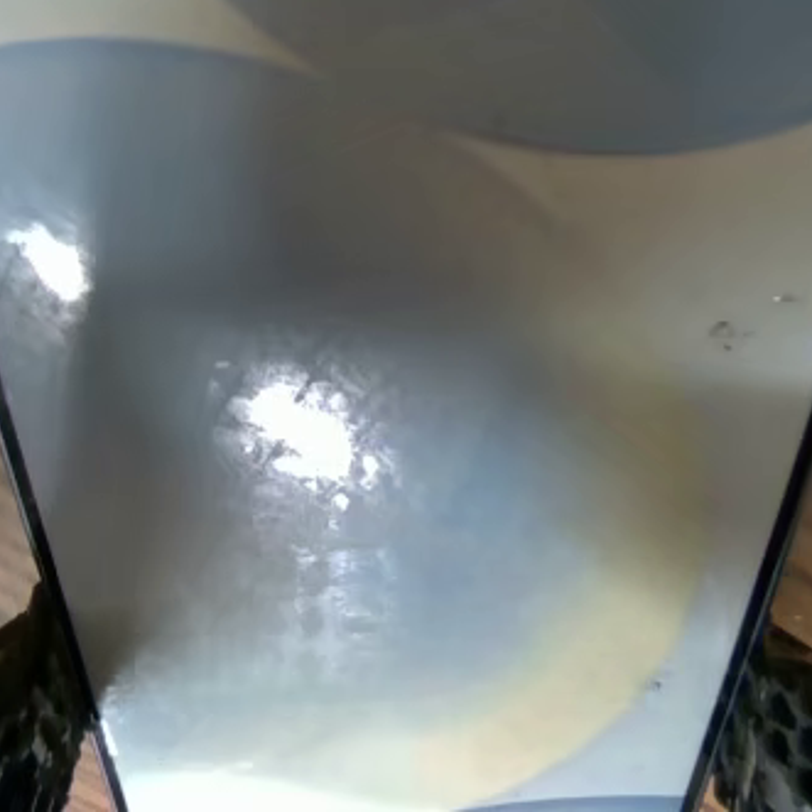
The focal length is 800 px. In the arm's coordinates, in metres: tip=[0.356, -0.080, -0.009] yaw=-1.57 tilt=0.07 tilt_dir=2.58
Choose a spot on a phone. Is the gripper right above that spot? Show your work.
Phone: pixel (418, 207)
Where the gripper would land: (404, 653)
Gap right in the image ≈ 0.001 m
Gap up in the image ≈ 0.055 m
Image right, in the arm's axes = (cos(yaw), sin(yaw)) = (cos(-1.57), sin(-1.57)) = (0.001, -1.000)
Image up, in the arm's axes = (-sin(yaw), cos(yaw)) = (1.000, 0.001)
Move = gap right × image right + gap up × image up = 0.001 × (0.001, -1.000) + 0.055 × (1.000, 0.001) = (0.055, -0.001) m
Target = tip + move = (0.356, -0.080) + (0.055, -0.001) = (0.411, -0.081) m
Length of the move = √(0.055² + (-0.001)²) = 0.055 m
Lined up (within 0.02 m)? 0.055 ≥ 0.02, so no
